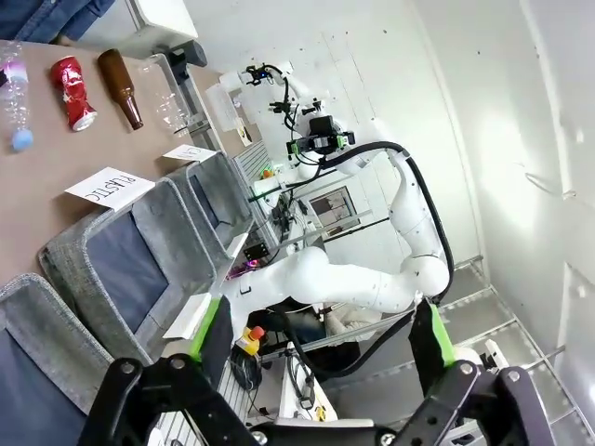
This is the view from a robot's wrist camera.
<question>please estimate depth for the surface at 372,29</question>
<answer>231.8 centimeters</answer>
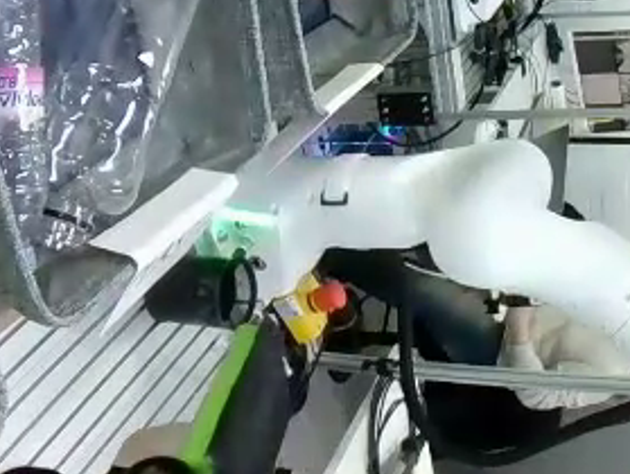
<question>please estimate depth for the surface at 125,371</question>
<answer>68.0 centimeters</answer>
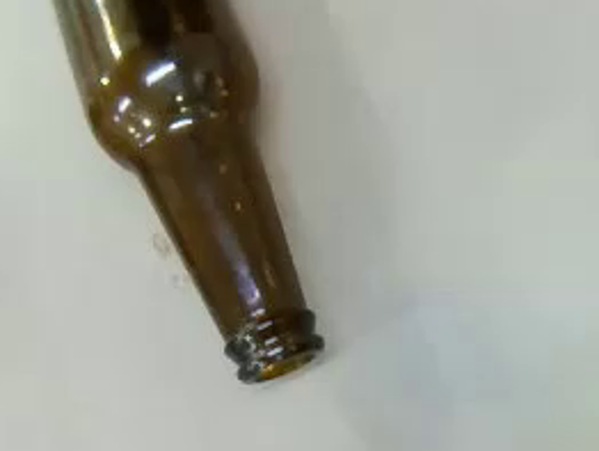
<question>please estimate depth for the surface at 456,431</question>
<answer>23.4 centimeters</answer>
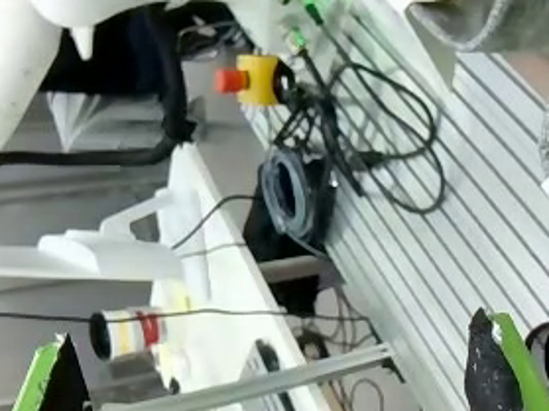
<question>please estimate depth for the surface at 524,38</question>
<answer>40.2 centimeters</answer>
